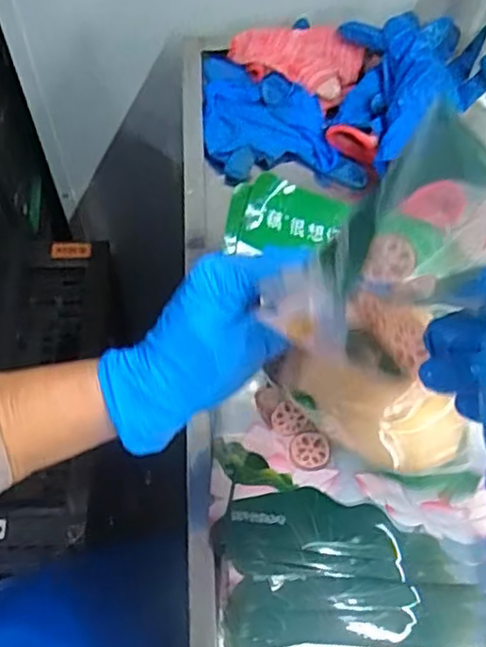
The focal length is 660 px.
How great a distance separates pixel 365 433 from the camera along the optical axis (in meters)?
0.39

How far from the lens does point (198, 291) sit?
1.106ft

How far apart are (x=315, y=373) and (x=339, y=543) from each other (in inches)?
6.11

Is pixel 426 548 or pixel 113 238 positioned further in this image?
pixel 113 238

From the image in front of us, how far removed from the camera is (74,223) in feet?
3.26

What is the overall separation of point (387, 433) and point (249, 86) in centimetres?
43.7

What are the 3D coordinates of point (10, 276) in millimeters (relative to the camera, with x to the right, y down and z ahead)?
(-270, -52, 785)

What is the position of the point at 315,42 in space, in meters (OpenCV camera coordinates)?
(0.070, -0.266, 0.679)

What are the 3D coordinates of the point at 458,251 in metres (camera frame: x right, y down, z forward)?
(0.098, -0.031, 0.307)

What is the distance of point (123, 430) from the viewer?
0.35 meters

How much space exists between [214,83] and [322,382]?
1.365ft

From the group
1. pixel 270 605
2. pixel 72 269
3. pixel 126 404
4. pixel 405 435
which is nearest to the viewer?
pixel 126 404

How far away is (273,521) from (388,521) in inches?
3.29

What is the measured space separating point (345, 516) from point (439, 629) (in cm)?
9.9

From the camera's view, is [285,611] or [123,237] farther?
[123,237]

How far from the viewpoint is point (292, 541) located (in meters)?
0.44

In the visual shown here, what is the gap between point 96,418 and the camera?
35.8cm

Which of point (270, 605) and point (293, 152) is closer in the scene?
point (270, 605)

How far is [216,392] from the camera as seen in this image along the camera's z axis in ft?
1.13

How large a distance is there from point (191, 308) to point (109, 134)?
2.097 feet

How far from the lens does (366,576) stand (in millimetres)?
441

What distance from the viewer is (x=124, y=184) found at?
93.2 centimetres

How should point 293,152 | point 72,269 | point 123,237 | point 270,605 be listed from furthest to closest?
point 123,237 > point 72,269 > point 293,152 > point 270,605
